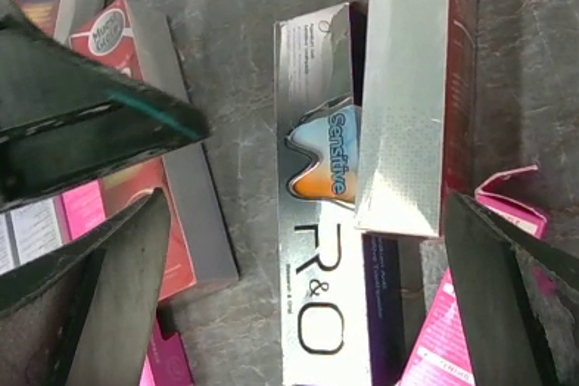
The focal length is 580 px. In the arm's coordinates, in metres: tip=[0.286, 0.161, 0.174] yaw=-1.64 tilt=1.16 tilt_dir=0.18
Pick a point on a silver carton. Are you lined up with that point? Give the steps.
Silver carton: pixel (411, 24)
Spot straight below the gripper: (428, 227)
Gap right in the image ~ -0.003 m
Gap up in the image ~ 0.089 m
Image right, in the arm's axes = (cos(yaw), sin(yaw)) = (cos(-1.64), sin(-1.64)) = (-0.069, -0.998)
Image up, in the arm's axes = (-sin(yaw), cos(yaw)) = (0.998, -0.069)
Move = gap right * image right + gap up * image up = -0.003 * (-0.069, -0.998) + 0.089 * (0.998, -0.069) = (0.089, -0.003) m
Target = tip + move = (0.286, 0.161) + (0.089, -0.003) = (0.375, 0.158) m
Distance to move = sqrt(0.089**2 + (-0.003)**2) = 0.089 m
Lined up (within 0.02 m)? 0.089 >= 0.02, so no
